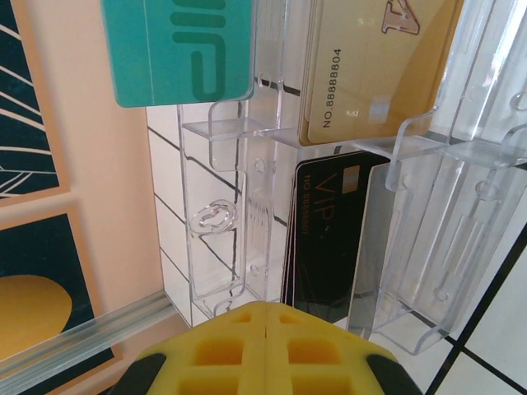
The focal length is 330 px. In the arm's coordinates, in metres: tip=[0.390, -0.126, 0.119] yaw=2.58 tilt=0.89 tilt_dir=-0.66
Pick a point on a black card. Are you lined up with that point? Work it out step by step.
Black card: at (329, 231)
Where the gripper would land if it went straight down: (384, 248)
Offset right in the picture: about -0.020 m
Offset up in the picture: about 0.003 m
Picture right, in the arm's axes = (cos(yaw), sin(yaw)) = (cos(2.58), sin(2.58)) = (-0.846, 0.533)
Picture up, in the arm's axes = (-sin(yaw), cos(yaw)) = (-0.533, -0.846)
Move = offset right * picture right + offset up * picture up = -0.020 * (-0.846, 0.533) + 0.003 * (-0.533, -0.846) = (0.015, -0.013) m
New position = tip + move = (0.390, -0.126) + (0.015, -0.013) = (0.405, -0.139) m
Length of the move = sqrt(0.015^2 + (-0.013)^2) = 0.01985 m
Lined up (within 0.02 m)? 0.01985 < 0.02, so yes
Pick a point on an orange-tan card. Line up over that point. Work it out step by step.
Orange-tan card: at (370, 58)
Where the gripper would land if it went straight down: (384, 248)
Offset right in the picture: about -0.010 m
Offset up in the picture: about 0.070 m
Picture right, in the arm's axes = (cos(yaw), sin(yaw)) = (cos(2.58), sin(2.58)) = (-0.846, 0.533)
Picture up, in the arm's axes = (-sin(yaw), cos(yaw)) = (-0.533, -0.846)
Move = offset right * picture right + offset up * picture up = -0.010 * (-0.846, 0.533) + 0.070 * (-0.533, -0.846) = (-0.029, -0.065) m
New position = tip + move = (0.390, -0.126) + (-0.029, -0.065) = (0.361, -0.191) m
Length of the move = sqrt((-0.029)^2 + (-0.065)^2) = 0.071 m
Lined up already (within 0.02 m)? 0.071 >= 0.02, so no
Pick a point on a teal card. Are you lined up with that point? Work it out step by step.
Teal card: at (182, 49)
Where the gripper would land if it went straight down: (384, 248)
Offset right in the picture: about -0.061 m
Offset up in the picture: about 0.073 m
Picture right, in the arm's axes = (cos(yaw), sin(yaw)) = (cos(2.58), sin(2.58)) = (-0.846, 0.533)
Picture up, in the arm's axes = (-sin(yaw), cos(yaw)) = (-0.533, -0.846)
Move = offset right * picture right + offset up * picture up = -0.061 * (-0.846, 0.533) + 0.073 * (-0.533, -0.846) = (0.013, -0.094) m
New position = tip + move = (0.390, -0.126) + (0.013, -0.094) = (0.403, -0.220) m
Length of the move = sqrt(0.013^2 + (-0.094)^2) = 0.095 m
Lined up (within 0.02 m)? 0.095 >= 0.02, so no
